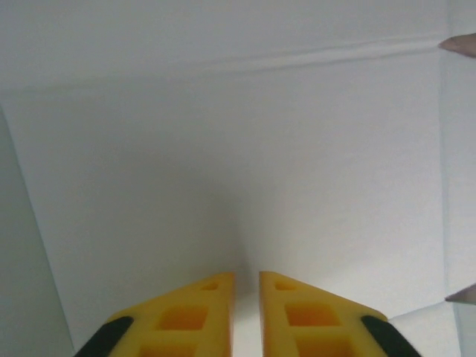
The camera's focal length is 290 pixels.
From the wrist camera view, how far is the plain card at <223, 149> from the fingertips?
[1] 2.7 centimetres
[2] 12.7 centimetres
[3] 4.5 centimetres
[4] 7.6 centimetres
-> [3] 4.5 centimetres
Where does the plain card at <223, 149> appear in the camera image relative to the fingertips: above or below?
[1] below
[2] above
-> [2] above
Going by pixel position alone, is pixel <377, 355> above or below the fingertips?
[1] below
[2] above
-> [1] below
